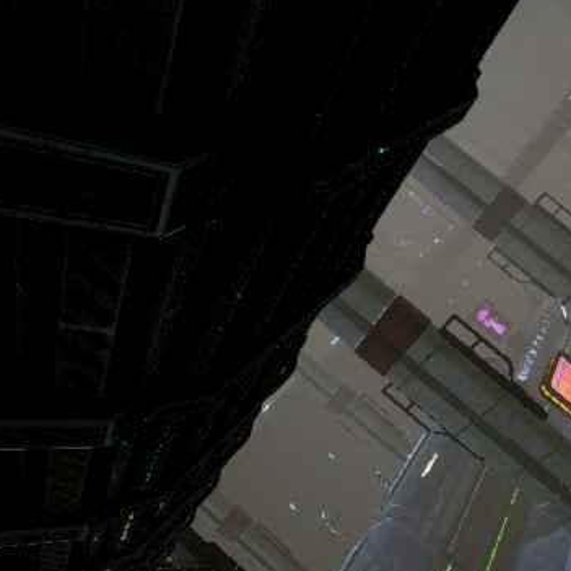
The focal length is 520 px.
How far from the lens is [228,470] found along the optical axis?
39309 millimetres

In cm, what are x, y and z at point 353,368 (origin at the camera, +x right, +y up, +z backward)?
(698, -836, -5042)

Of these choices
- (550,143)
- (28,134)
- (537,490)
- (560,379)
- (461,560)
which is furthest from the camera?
(550,143)

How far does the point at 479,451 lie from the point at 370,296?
5.16 metres

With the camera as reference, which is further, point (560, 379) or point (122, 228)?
point (560, 379)

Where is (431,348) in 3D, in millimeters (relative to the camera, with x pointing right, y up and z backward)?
(3744, -1630, -12705)

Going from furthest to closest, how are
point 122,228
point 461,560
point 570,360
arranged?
point 461,560 > point 570,360 > point 122,228

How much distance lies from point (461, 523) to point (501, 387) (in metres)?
12.9

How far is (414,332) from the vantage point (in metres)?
12.8

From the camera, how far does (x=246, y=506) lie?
3736cm

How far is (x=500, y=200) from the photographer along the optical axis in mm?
20828

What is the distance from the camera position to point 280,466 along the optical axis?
40.5 meters

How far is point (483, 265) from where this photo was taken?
7298cm

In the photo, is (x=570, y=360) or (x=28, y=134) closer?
(x=28, y=134)

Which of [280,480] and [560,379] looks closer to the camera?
[560,379]

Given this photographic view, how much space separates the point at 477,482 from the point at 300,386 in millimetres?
24910

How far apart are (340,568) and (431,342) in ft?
41.4

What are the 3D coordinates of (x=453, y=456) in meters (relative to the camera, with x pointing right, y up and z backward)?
(8.56, -8.68, -24.75)

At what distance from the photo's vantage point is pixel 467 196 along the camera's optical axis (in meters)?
21.5

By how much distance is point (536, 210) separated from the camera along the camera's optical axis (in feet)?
67.1

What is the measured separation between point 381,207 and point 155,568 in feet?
23.5

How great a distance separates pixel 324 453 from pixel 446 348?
3293 cm

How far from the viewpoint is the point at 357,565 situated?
36.6 m
